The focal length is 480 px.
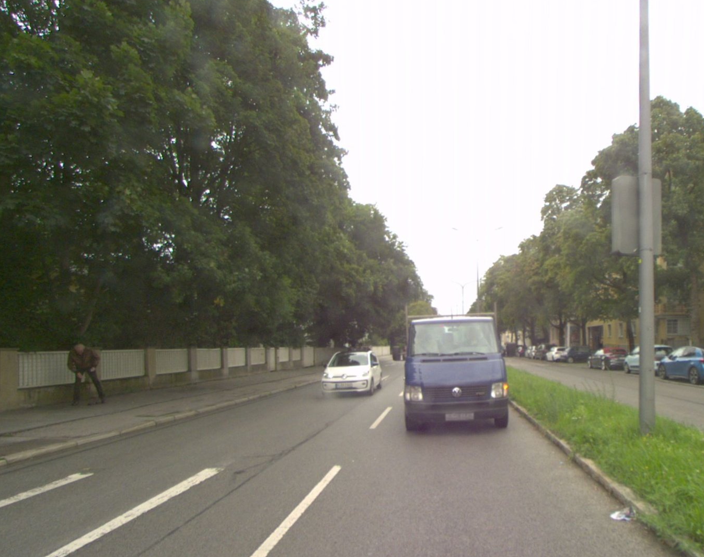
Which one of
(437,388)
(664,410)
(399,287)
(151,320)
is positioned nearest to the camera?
(437,388)

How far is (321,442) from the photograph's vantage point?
8.50 m

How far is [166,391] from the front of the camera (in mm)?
18615

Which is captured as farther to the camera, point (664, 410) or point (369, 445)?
point (664, 410)

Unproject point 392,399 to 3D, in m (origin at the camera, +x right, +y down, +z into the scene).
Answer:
(1.31, 3.70, 14.35)

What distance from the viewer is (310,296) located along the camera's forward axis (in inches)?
1311

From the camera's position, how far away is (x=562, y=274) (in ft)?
121

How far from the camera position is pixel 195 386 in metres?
20.6

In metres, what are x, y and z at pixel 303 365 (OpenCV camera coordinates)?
(-3.18, 6.35, 35.30)

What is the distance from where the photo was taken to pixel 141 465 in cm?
774

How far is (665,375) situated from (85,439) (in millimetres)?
20710

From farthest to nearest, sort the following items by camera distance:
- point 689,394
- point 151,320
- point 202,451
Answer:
1. point 151,320
2. point 689,394
3. point 202,451

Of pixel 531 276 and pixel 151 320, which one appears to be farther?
pixel 531 276

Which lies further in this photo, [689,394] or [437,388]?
[689,394]

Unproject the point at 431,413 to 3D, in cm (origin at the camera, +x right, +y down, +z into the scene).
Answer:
(135, 224, 760)

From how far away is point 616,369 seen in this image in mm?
27086

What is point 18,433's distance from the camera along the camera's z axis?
34.7 ft

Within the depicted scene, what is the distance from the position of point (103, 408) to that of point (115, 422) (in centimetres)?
232

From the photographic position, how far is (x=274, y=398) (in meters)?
17.1

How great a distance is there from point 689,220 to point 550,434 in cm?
2101

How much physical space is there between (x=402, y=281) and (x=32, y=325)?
1261 inches

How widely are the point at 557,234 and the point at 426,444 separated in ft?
122

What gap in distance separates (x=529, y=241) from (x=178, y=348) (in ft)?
123
